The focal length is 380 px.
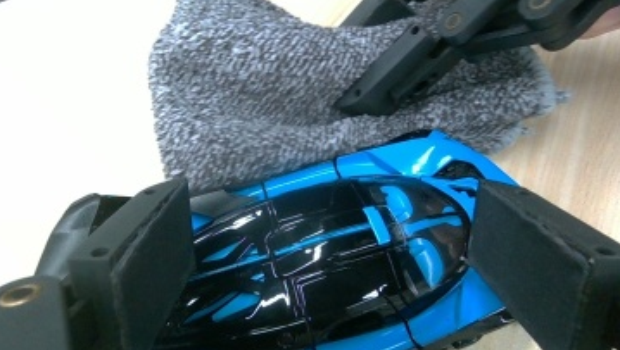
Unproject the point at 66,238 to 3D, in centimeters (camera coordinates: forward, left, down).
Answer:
(9.0, 6.0, 1.6)

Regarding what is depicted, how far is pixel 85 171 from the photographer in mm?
149

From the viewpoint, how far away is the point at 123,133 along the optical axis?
161 millimetres

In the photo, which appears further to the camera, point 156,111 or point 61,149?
point 61,149

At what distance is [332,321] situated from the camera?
0.099m

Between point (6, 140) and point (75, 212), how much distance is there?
0.313 feet

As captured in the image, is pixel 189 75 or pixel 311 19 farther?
pixel 311 19

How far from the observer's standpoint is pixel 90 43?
0.631ft

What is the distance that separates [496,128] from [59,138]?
0.593 ft

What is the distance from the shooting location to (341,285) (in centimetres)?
10.2

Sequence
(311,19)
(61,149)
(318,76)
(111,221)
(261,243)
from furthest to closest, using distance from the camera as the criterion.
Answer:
(311,19) → (61,149) → (318,76) → (261,243) → (111,221)

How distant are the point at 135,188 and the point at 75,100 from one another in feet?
0.205

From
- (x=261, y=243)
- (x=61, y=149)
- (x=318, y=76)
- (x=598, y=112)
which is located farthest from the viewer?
(x=598, y=112)

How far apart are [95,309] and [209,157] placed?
0.064m

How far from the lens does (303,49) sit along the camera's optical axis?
4.98 inches

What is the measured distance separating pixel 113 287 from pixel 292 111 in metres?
0.088

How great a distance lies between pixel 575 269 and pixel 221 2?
13.1 cm

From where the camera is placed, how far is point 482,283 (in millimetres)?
102

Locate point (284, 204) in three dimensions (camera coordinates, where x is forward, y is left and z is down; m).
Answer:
(0.116, 0.008, 0.009)

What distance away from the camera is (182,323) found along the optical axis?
0.283ft

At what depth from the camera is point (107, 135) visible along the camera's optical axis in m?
0.160

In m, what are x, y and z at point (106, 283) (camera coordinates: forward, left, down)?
(0.060, 0.033, 0.018)
